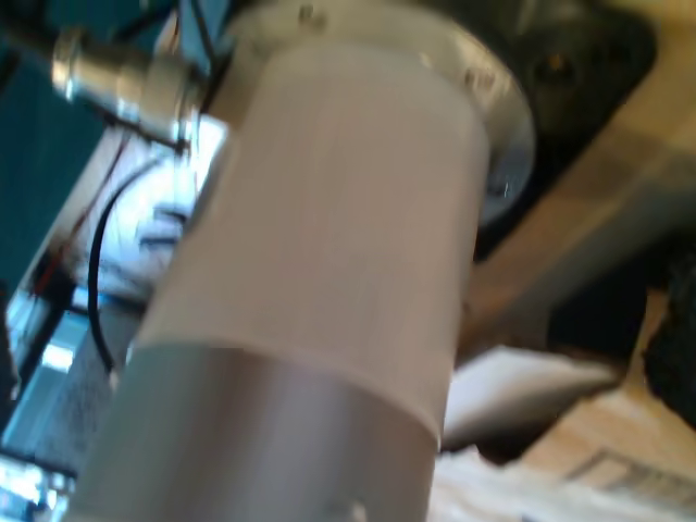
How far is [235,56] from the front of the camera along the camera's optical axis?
0.21 metres

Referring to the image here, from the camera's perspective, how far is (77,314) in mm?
2654

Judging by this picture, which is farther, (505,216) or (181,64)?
(505,216)

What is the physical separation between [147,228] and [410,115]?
1938mm

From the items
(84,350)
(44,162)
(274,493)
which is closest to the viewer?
(274,493)

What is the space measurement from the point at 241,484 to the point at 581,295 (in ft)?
0.76

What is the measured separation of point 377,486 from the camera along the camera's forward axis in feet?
0.48

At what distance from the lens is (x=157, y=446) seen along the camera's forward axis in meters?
0.14

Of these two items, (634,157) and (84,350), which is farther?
(84,350)

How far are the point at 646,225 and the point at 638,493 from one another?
0.352 ft

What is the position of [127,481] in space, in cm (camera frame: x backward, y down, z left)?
(-14.2, 4.6, 4.6)

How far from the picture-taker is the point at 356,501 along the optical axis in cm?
14.4

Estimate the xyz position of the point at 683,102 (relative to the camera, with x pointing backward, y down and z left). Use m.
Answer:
(-0.214, -0.052, -0.108)

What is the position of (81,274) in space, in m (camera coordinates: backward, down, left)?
(-2.475, 0.034, 0.982)

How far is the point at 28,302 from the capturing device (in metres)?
2.47

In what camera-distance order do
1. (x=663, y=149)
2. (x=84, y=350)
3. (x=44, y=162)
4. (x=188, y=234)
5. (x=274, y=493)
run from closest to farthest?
(x=274, y=493) → (x=188, y=234) → (x=663, y=149) → (x=44, y=162) → (x=84, y=350)

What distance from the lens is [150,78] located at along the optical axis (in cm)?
21.2

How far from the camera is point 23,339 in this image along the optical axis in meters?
2.45

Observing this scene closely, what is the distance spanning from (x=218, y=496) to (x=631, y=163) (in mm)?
188

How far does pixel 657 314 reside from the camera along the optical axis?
0.18 metres

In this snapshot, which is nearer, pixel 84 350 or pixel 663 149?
pixel 663 149

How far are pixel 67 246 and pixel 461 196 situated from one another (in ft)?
7.55

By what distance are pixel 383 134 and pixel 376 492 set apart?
3.76 inches
